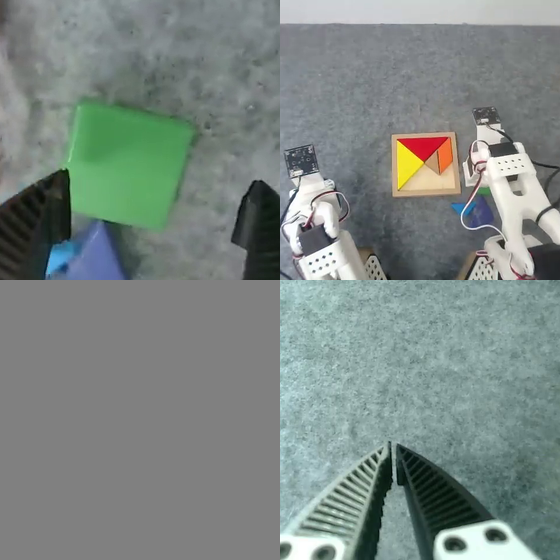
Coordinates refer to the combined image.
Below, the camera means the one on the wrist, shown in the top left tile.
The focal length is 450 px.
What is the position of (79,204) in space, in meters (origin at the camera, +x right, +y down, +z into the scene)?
(-0.019, 0.020, 0.142)

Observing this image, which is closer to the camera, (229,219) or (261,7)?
(261,7)

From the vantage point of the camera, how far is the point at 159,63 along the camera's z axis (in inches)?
5.22

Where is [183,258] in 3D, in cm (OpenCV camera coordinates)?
(1.5, 4.0, 16.2)

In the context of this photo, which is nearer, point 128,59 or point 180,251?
point 128,59

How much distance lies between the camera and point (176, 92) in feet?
0.448

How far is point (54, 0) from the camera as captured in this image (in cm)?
12.4

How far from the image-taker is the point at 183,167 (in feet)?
0.454

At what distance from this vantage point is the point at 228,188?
0.494 ft

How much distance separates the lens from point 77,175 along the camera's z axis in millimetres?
138

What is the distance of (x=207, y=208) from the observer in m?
0.153

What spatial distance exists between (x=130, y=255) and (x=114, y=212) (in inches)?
0.96

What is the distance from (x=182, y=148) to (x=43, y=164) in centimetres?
4.5

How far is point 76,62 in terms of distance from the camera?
131mm

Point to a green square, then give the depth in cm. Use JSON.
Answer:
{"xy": [127, 164], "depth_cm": 13.7}

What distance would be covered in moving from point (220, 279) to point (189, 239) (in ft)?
0.065

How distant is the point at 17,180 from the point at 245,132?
7.4cm
